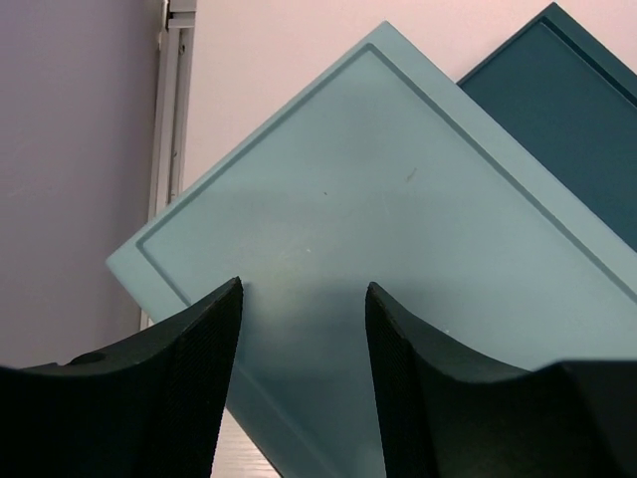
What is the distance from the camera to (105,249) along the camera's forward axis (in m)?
0.29

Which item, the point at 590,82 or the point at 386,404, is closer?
the point at 386,404

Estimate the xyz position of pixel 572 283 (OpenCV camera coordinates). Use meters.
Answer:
(0.103, 0.017, 0.156)

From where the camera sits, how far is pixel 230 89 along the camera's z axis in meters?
0.34

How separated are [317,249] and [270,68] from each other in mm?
246

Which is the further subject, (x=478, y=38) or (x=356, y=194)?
(x=478, y=38)

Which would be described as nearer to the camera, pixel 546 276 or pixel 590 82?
pixel 546 276

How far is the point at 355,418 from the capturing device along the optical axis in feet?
0.49

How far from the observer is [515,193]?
0.16 metres

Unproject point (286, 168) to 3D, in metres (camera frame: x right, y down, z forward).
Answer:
(-0.013, -0.031, 0.166)

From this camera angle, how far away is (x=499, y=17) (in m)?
0.34

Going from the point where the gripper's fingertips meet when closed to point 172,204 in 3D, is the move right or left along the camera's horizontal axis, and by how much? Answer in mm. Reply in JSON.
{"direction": "left", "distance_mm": 54}

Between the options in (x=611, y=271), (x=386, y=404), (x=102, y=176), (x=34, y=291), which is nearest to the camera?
(x=386, y=404)

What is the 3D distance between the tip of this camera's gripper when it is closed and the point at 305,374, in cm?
3.4

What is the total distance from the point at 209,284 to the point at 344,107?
3.74 inches

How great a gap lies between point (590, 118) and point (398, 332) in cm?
24.0

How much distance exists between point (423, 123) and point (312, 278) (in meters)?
0.08

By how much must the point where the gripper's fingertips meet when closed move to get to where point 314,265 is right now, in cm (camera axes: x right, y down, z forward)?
(0.5, -0.8, 0.9)

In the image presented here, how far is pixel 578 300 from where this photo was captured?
0.15 m

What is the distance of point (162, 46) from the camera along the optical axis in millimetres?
382

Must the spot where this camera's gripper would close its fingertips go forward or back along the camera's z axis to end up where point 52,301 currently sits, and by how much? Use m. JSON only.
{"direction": "forward", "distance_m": 0.088}

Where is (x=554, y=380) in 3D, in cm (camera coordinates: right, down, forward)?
(2.3, 1.3, 3.7)

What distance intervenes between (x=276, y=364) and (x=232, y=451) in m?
0.18

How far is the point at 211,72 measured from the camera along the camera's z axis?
345mm

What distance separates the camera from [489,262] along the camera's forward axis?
6.22 inches

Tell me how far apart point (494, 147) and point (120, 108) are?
0.29 meters

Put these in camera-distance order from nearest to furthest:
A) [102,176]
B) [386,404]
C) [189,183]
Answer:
[386,404] < [102,176] < [189,183]
